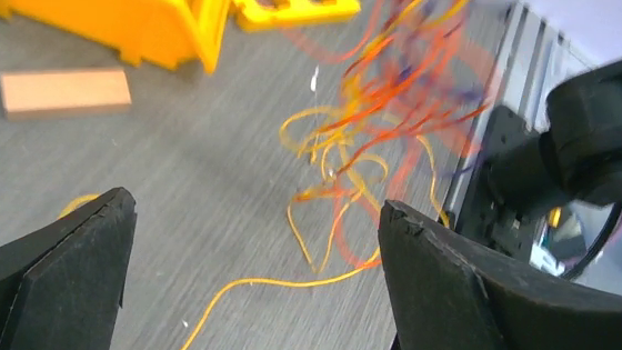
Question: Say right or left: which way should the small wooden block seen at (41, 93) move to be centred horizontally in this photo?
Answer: right

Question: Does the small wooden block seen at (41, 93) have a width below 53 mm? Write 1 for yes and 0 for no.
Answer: 1

